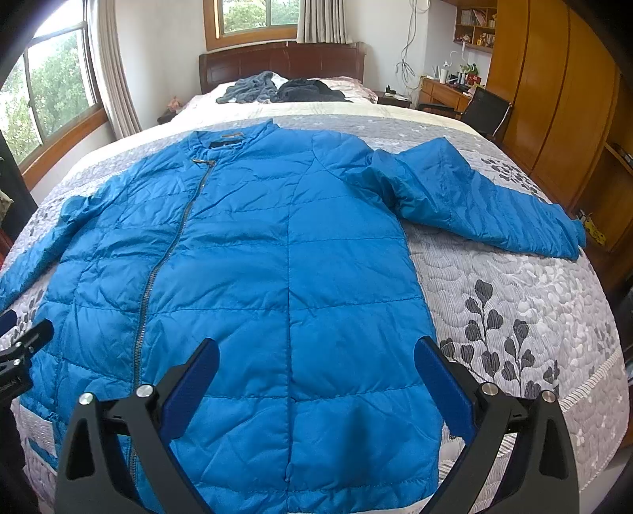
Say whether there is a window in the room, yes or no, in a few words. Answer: Yes, there is.
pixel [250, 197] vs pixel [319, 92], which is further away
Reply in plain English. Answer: Probably pixel [319, 92].
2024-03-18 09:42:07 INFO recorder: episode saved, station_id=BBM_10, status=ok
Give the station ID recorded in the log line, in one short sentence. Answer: The station ID is BBM_10.
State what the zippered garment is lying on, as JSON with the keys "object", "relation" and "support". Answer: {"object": "jacket", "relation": "on", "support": "bed"}
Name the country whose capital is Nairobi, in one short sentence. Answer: Nairobi is the capital of Kenya.
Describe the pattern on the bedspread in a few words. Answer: Grey leaves and stems
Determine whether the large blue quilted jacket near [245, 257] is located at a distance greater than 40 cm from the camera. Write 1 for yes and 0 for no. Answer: 0
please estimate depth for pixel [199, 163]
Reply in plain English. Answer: 33.6 cm, roughly.
